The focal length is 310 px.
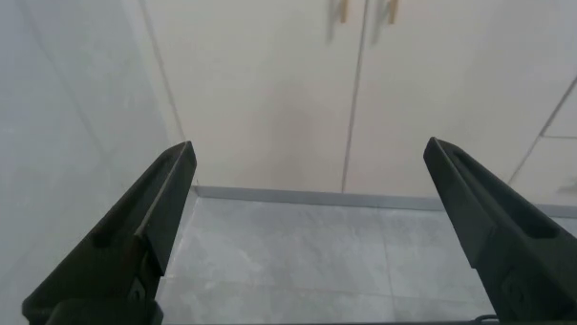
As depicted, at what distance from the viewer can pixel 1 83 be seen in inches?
13.87

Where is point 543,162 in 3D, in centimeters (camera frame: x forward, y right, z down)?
(72.0, 61.1, -0.1)

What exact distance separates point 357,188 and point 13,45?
725mm

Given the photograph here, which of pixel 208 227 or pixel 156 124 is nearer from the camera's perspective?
pixel 156 124

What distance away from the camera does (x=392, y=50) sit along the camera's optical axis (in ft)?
1.885

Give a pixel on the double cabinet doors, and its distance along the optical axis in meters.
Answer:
(367, 94), 0.638 meters

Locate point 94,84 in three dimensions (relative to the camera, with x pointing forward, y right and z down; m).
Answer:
(0.500, -0.323, -0.129)

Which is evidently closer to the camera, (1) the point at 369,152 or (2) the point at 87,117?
(2) the point at 87,117

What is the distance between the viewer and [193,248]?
836 mm

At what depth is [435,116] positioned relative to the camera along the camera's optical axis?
65.7 centimetres

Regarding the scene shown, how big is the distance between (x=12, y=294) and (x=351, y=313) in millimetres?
624

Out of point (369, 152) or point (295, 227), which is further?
point (295, 227)

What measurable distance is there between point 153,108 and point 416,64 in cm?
56.1

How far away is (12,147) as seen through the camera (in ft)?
1.209

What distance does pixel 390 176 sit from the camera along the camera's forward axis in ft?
2.574

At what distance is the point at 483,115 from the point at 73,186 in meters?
0.784

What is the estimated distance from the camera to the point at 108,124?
1.771 ft

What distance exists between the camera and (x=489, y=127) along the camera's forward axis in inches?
26.14
